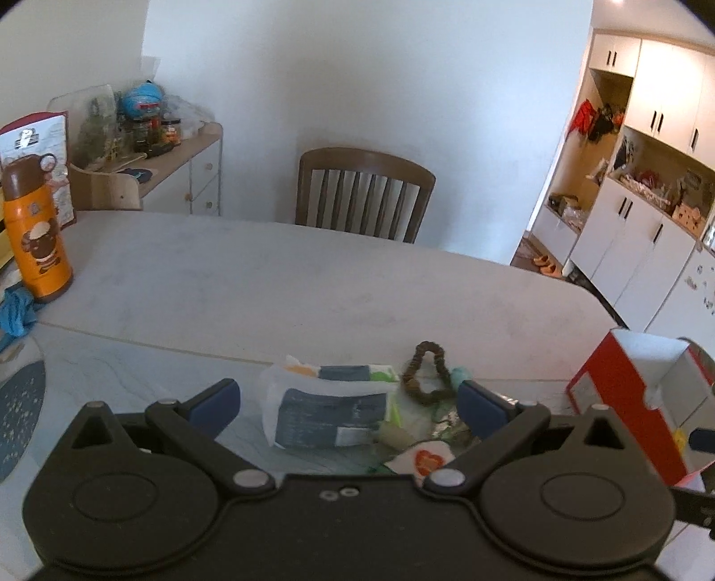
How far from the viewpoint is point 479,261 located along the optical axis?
23.62 inches

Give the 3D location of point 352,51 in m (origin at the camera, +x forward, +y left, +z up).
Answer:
(0.858, -0.005, 0.825)

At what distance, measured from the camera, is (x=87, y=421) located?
0.228 feet

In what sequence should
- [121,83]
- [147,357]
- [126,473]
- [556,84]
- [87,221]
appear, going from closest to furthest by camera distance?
[126,473] → [147,357] → [87,221] → [121,83] → [556,84]

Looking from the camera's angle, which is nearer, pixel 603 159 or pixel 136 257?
pixel 136 257

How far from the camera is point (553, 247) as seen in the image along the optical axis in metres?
2.540

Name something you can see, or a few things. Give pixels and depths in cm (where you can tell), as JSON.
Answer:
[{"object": "brown bead bracelet", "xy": [425, 372]}, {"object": "box", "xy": [640, 398]}, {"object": "orange flask", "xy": [38, 236]}, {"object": "tissue pack", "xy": [327, 413], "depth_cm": 25.9}]

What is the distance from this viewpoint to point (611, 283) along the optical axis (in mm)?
1852

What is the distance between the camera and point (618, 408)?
0.264 metres

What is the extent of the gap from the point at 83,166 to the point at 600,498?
929 mm

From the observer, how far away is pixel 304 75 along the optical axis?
35.55 inches

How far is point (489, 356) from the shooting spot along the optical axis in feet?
1.324

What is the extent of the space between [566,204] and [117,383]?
3.113 m

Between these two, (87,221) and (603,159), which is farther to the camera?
(603,159)

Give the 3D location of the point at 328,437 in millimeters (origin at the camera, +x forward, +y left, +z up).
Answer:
(261, 19, -110)

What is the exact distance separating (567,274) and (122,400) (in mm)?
2973

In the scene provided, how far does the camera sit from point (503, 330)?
17.74 inches

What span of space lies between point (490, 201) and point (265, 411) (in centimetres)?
126.9
